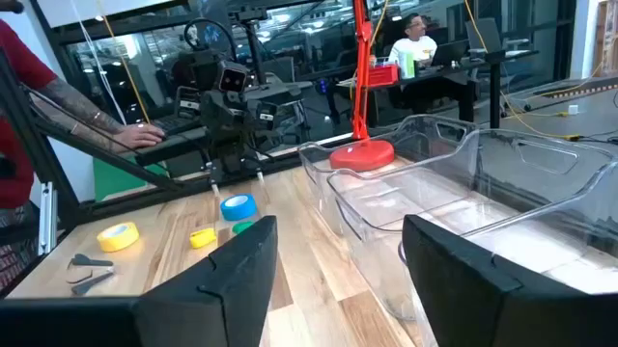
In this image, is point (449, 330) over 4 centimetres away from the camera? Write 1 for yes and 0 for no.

1

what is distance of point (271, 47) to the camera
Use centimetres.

366 centimetres

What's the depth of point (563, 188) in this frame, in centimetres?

36 centimetres

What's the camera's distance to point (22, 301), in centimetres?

4 centimetres

